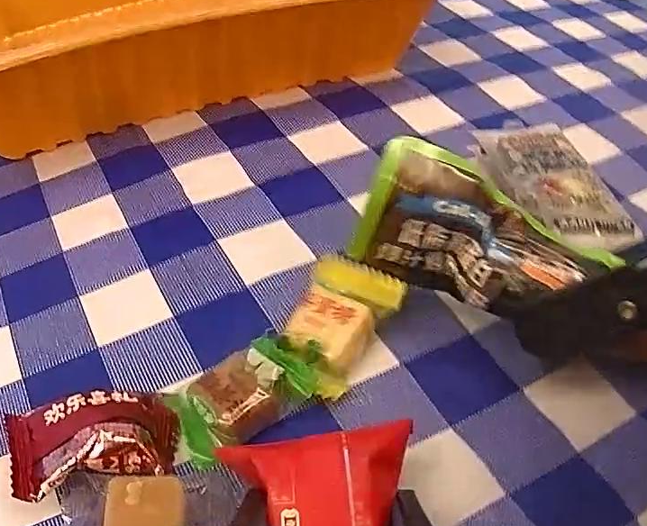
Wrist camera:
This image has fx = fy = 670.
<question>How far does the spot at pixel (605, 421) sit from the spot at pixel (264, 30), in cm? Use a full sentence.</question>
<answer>Measured in 3D, the distance from the spot at pixel (264, 30) to the spot at pixel (605, 421) is 21.9 cm.</answer>
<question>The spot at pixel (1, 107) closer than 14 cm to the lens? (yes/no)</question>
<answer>no</answer>
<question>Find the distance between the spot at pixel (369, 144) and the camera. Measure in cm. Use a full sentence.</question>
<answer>In this image, the depth of the spot at pixel (369, 144) is roughly 30.2 cm.</answer>
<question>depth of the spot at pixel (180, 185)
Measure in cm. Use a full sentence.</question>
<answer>From where the picture was taken, the spot at pixel (180, 185) is about 27.9 cm away.</answer>
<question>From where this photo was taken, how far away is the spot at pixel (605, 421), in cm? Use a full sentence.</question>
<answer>Along the camera's viewing axis, the spot at pixel (605, 421) is 19.1 cm out.</answer>
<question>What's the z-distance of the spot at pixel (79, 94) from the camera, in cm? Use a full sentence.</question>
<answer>Looking through the camera, the spot at pixel (79, 94) is about 28.3 cm away.</answer>
